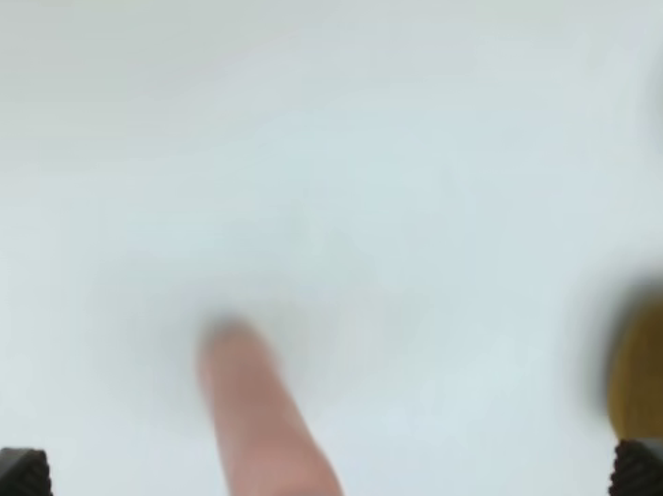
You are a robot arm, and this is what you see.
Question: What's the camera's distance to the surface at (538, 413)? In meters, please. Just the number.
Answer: 0.36

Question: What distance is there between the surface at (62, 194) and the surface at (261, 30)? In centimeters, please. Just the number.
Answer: 9

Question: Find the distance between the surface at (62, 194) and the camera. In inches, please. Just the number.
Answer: 11

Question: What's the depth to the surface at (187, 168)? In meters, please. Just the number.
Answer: 0.28

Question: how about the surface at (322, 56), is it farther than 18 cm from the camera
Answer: Yes

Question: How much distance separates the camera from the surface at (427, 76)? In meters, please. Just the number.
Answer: 0.30

